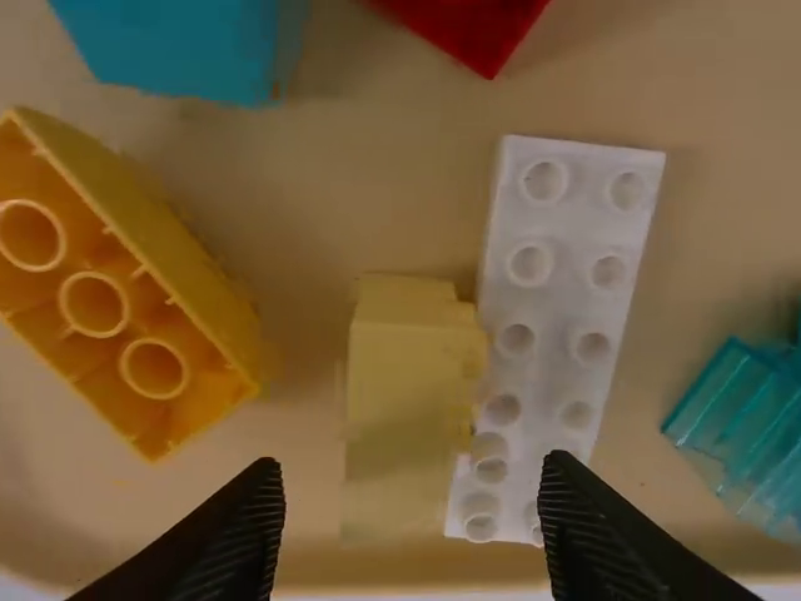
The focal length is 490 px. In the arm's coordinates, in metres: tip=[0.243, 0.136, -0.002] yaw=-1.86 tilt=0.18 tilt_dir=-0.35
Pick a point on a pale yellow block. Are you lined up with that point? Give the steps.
Pale yellow block: pixel (407, 401)
Spot straight below the gripper: (413, 482)
Offset right in the picture ≈ -0.001 m
Offset up in the picture ≈ 0.018 m
Picture right, in the arm's axes = (cos(yaw), sin(yaw)) = (cos(-1.86), sin(-1.86)) = (-0.285, -0.958)
Picture up, in the arm's axes = (-sin(yaw), cos(yaw)) = (0.958, -0.285)
Move = offset right * picture right + offset up * picture up = -0.001 * (-0.285, -0.958) + 0.018 * (0.958, -0.285) = (0.018, -0.004) m
Goal = tip + move = (0.243, 0.136) + (0.018, -0.004) = (0.261, 0.132) m
Distance to move = sqrt(0.018^2 + (-0.004)^2) = 0.018 m
Lined up (within 0.02 m)? 0.018 < 0.02, so yes
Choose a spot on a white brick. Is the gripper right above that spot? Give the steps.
White brick: pixel (565, 276)
Spot straight below the gripper: (413, 482)
Offset right in the picture ≈ 0.033 m
Offset up in the picture ≈ 0.036 m
Picture right, in the arm's axes = (cos(yaw), sin(yaw)) = (cos(-1.86), sin(-1.86)) = (-0.285, -0.958)
Picture up, in the arm's axes = (-sin(yaw), cos(yaw)) = (0.958, -0.285)
Move = offset right * picture right + offset up * picture up = 0.033 * (-0.285, -0.958) + 0.036 * (0.958, -0.285) = (0.025, -0.042) m
Goal = tip + move = (0.243, 0.136) + (0.025, -0.042) = (0.268, 0.094) m
Distance to move = sqrt(0.025^2 + (-0.042)^2) = 0.049 m
Lined up (within 0.02 m)? 0.049 >= 0.02, so no
